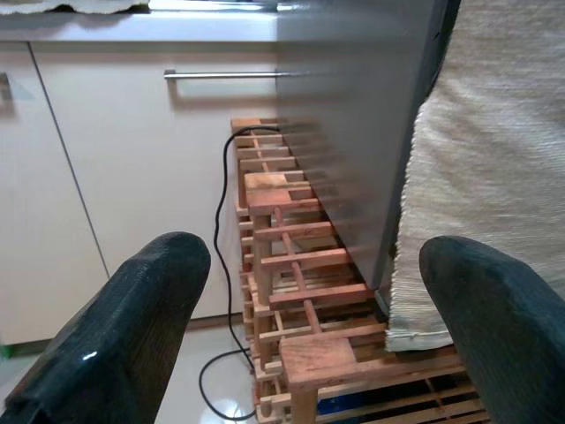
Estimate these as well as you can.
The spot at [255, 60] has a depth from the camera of 0.599 meters.
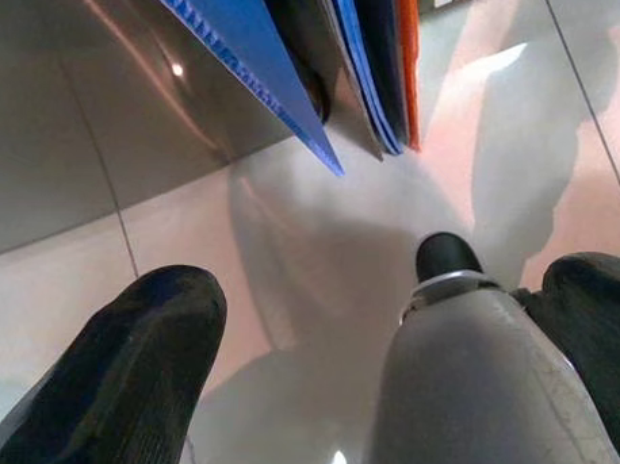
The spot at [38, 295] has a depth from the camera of 0.712 meters.
